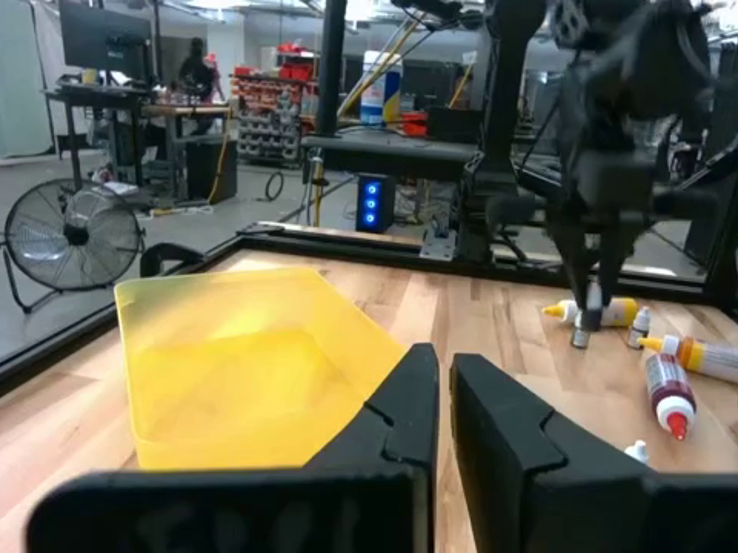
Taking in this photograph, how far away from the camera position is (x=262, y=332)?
554 mm

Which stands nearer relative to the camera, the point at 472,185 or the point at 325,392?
the point at 325,392

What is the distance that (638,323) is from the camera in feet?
1.892

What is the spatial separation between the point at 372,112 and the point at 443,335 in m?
1.042

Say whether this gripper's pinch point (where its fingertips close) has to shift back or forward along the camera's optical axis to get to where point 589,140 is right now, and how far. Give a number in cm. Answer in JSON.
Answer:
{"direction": "forward", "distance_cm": 28.0}

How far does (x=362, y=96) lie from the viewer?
4.697 ft

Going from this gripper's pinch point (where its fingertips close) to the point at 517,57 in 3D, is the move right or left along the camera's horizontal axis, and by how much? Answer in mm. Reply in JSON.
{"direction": "right", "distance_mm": 171}

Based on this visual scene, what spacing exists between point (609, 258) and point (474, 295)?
0.276m

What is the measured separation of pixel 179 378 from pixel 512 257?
55.8cm

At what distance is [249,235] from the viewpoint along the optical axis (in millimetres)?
862

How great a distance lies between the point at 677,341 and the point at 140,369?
0.555m

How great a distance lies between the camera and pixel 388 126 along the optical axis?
1454 mm

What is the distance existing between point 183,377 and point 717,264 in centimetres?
74.3

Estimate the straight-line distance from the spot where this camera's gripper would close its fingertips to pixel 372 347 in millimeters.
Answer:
308

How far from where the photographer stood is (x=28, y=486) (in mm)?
360

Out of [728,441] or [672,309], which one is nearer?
[728,441]

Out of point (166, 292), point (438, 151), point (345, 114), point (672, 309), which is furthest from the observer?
point (345, 114)

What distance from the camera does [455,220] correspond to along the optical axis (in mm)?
822

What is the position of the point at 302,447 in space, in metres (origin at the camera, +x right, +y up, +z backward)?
(-0.041, -0.106, -0.311)

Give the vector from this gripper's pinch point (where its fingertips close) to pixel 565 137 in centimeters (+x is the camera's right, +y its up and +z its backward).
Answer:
(14.7, 13.7, -30.0)

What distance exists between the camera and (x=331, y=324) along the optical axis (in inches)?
19.51

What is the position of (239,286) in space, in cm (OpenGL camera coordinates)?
(-13.5, -1.1, -53.1)

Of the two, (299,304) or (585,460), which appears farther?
(299,304)

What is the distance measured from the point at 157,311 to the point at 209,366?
76 millimetres

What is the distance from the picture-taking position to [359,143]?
113.5 cm

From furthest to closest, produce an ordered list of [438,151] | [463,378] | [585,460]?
[438,151] → [463,378] → [585,460]

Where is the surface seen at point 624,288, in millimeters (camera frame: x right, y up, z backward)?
(399, -18, -747)
